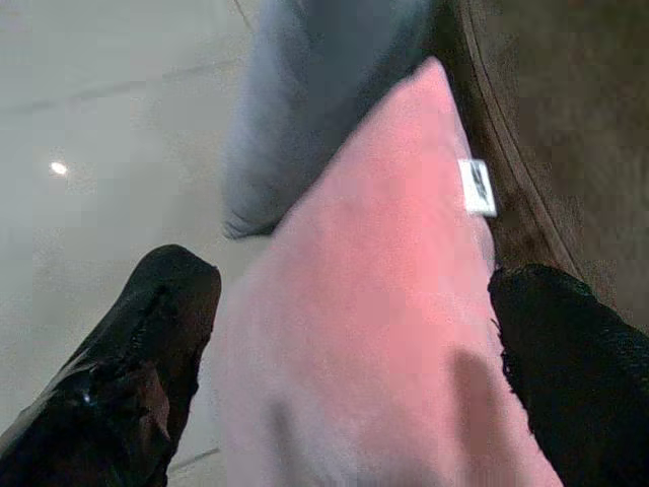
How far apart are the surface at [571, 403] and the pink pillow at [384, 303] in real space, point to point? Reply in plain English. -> About 10.7 centimetres apart.
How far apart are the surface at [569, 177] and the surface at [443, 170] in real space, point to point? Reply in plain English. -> About 5.6 centimetres apart.
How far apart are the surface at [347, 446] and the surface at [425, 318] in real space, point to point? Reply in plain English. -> About 6.0 centimetres apart.
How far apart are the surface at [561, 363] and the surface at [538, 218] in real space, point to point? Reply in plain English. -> About 12.5 centimetres apart.
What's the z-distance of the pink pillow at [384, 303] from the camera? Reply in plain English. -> Depth: 17.8 centimetres.
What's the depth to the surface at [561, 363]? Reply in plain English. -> Estimated at 7.5 centimetres.
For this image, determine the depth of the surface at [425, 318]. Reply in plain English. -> Approximately 16.7 centimetres.
